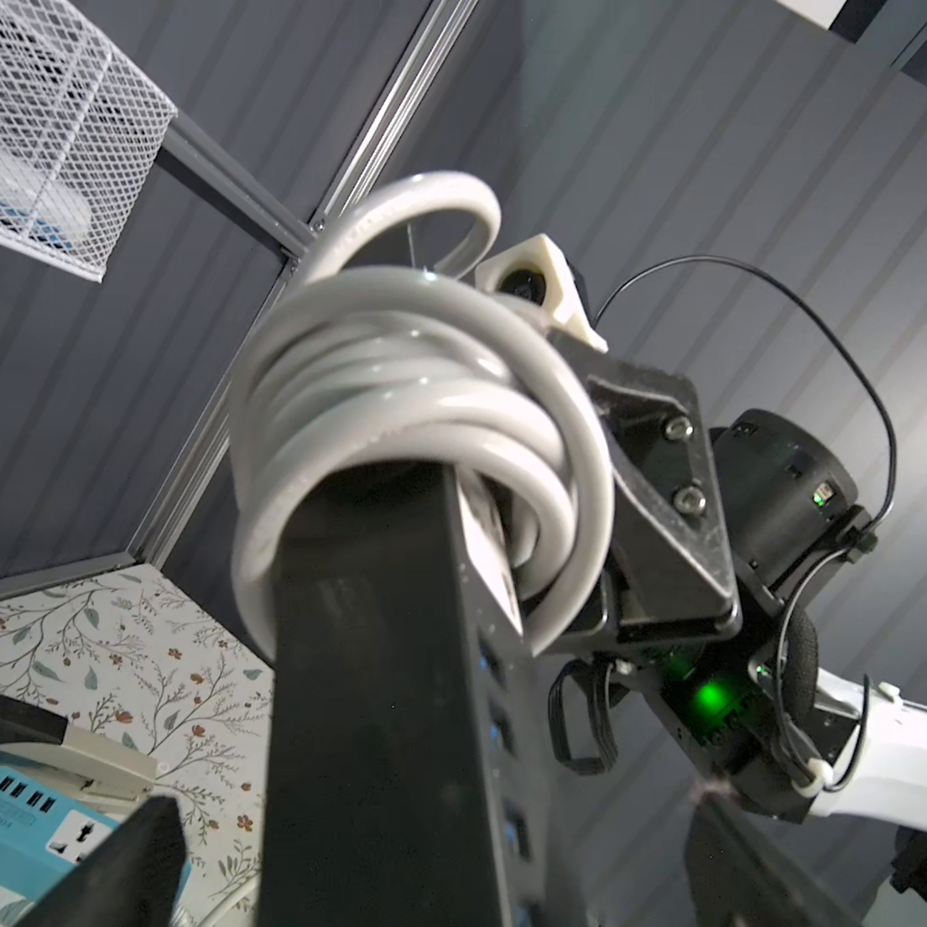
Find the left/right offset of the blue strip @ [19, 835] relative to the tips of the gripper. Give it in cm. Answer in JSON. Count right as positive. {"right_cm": -27.2}
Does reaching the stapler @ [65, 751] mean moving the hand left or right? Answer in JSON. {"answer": "left"}
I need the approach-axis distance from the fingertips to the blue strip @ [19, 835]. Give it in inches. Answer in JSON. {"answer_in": 7.0}
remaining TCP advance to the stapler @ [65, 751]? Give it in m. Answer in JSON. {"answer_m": 0.237}
